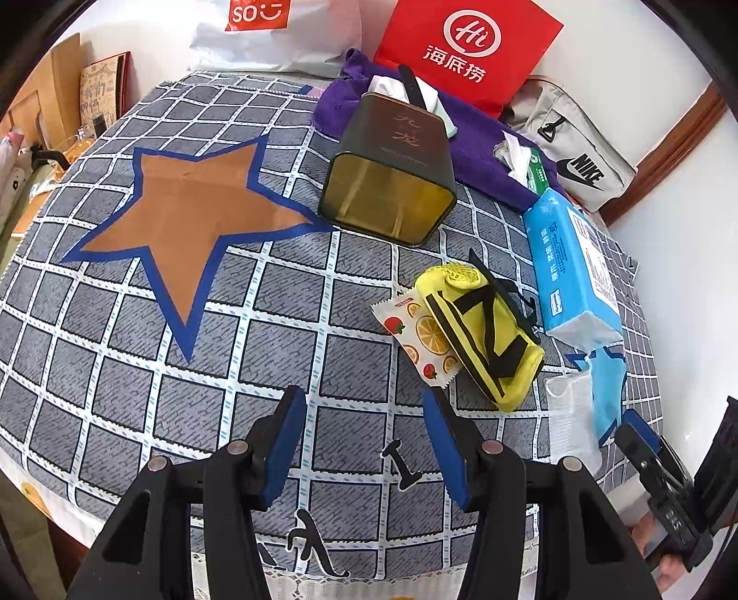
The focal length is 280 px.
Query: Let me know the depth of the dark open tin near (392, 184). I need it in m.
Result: 0.154 meters
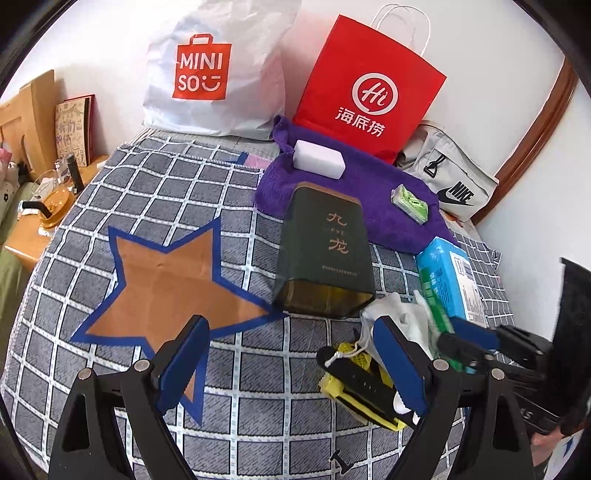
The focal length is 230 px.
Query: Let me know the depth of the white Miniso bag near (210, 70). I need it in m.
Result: 0.210 meters
